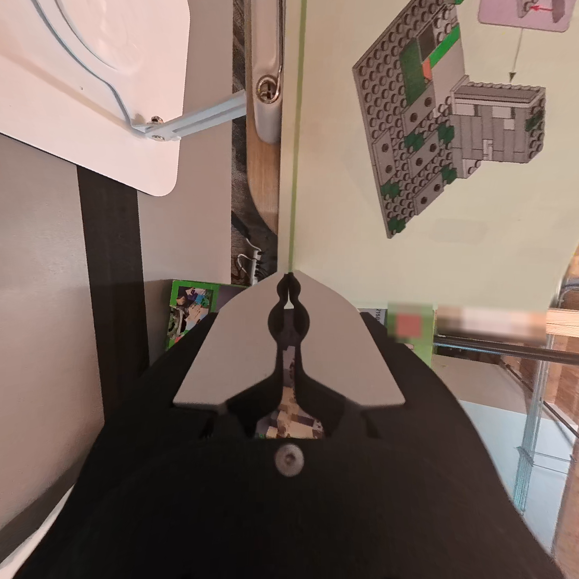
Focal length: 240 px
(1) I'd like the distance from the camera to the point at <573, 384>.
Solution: Close to 345.9 cm.
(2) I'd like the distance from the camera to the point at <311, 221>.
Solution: Close to 13.5 cm.
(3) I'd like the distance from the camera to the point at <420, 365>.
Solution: Close to 7.4 cm.
